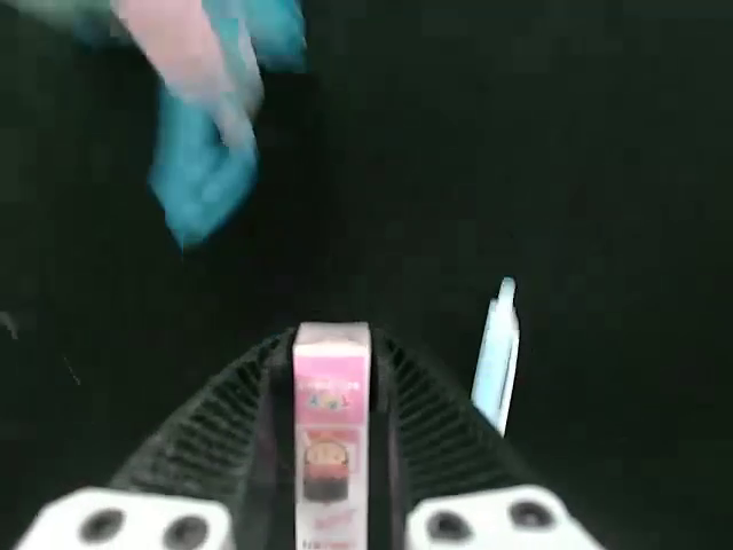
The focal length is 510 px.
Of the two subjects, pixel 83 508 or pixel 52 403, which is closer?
pixel 83 508

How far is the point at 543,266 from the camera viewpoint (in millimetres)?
208

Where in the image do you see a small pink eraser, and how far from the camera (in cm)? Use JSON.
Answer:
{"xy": [331, 425], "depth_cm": 12.3}

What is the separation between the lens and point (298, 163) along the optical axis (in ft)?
0.712

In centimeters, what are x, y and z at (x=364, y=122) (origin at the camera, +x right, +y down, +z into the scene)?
(-0.5, -6.6, 22.2)

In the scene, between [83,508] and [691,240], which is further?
[691,240]

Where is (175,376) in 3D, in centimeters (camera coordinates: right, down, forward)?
(-7.7, 3.9, 19.8)

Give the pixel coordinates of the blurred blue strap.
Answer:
[205, 172]

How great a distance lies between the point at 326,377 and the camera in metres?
0.121

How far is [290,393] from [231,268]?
0.317 feet

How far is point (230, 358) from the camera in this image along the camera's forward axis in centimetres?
19.9

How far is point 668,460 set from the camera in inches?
7.52

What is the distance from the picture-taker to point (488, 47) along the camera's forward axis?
9.12 inches

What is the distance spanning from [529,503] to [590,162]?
0.577 feet

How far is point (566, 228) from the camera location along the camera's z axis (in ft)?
0.694

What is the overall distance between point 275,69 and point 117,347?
132 mm

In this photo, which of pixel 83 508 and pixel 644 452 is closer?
pixel 83 508

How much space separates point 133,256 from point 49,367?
0.170 feet

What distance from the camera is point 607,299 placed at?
20.5cm
